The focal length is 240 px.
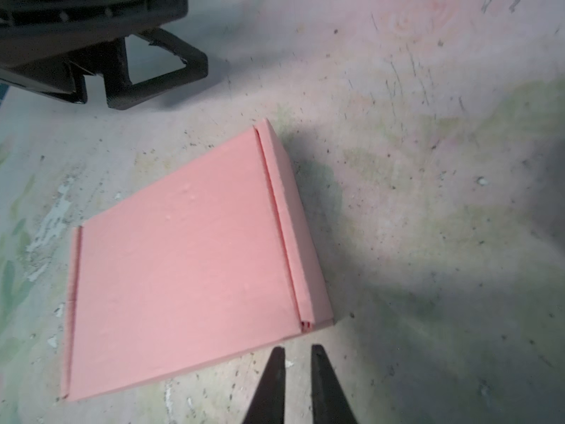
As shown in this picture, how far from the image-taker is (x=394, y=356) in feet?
0.364

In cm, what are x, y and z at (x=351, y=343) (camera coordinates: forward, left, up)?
(12.0, -3.6, -6.4)

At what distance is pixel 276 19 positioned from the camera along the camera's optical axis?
21.7cm

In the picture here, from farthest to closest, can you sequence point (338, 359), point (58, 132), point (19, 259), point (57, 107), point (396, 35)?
point (57, 107) > point (58, 132) > point (19, 259) > point (396, 35) > point (338, 359)

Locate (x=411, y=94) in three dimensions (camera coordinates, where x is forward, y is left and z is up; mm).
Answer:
(146, -80, 67)

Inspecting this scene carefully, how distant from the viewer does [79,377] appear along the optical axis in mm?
136

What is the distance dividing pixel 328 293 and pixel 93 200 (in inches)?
10.09

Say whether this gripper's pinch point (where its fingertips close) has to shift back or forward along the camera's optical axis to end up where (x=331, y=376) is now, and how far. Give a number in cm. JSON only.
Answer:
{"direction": "back", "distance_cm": 1.9}

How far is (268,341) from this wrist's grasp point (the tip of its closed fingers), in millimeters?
11

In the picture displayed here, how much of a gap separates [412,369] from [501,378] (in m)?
0.034

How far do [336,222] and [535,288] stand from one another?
9.3 cm

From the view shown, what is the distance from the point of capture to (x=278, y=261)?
0.105 meters

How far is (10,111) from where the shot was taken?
0.429m

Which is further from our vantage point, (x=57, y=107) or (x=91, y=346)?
(x=57, y=107)

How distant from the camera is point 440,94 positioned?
0.138 m

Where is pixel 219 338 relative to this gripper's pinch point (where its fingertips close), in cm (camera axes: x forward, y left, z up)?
(1.4, 3.2, 0.1)

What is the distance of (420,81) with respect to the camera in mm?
145

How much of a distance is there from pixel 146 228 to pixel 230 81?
0.466 ft

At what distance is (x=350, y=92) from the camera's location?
6.47 inches

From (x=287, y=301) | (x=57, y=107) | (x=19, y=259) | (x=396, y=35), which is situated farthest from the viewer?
(x=57, y=107)

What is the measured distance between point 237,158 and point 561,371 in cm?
16.6

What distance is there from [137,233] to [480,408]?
0.625ft

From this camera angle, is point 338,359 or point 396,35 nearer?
point 338,359

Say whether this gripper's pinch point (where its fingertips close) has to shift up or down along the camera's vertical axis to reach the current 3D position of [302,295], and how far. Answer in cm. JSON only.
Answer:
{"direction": "up", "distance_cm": 2.2}

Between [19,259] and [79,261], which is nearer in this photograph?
[79,261]

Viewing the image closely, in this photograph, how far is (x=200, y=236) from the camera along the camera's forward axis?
0.127 metres

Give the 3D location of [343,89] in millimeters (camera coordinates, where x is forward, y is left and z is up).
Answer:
(167, -43, 79)
